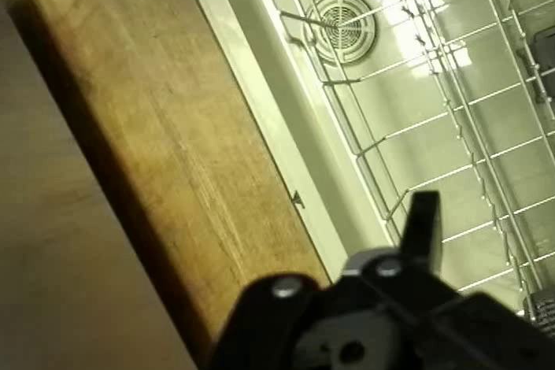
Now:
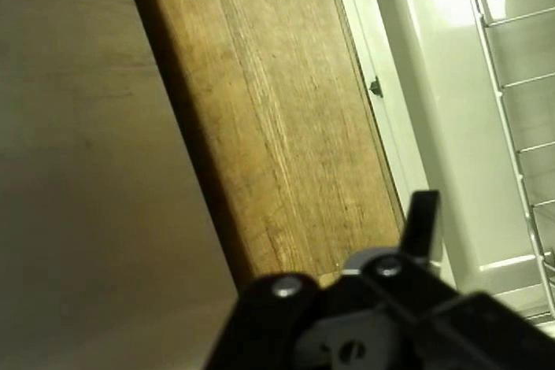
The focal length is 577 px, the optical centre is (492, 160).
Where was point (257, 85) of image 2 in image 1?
[203, 190]
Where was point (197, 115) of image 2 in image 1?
[152, 225]
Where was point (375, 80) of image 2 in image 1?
[296, 193]
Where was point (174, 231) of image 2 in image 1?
[136, 347]
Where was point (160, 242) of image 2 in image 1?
[122, 362]
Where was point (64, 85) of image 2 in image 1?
[10, 240]
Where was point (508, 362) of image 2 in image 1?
on the gripper
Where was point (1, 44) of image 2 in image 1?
out of view
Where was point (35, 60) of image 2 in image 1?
out of view
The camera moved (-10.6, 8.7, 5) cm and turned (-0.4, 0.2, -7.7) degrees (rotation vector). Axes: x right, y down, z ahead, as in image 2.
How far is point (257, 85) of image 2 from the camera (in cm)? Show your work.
Match in image 1: (203, 190)
Lens distortion: small
Corrected for the turn = (203, 190) rotated by (0.4, -0.2, 7.7) degrees = (199, 147)
Parallax in y = 147 - 85 = 62 px
Pixels from centre = 147 - 160 = -13 px
Depth = (focal length * move down - pixels from centre * move ahead) / parallax = (577 * 8.7 - (-13) * 5) / 62 = (5019.9 - (-65)) / 62 = 5084.9 / 62 = 82.0 cm
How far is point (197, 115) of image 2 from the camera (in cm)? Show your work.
Match in image 1: (152, 225)
Lens distortion: small
Corrected for the turn = (152, 225) rotated by (0.4, -0.2, 7.7) degrees = (144, 175)
Parallax in y = 175 - 115 = 60 px
Pixels from centre = 175 - 160 = 15 px
Depth = (focal length * move down - pixels from centre * move ahead) / parallax = (577 * 8.7 - 15 * 5) / 60 = (5019.9 - 75) / 60 = 4944.9 / 60 = 82.4 cm
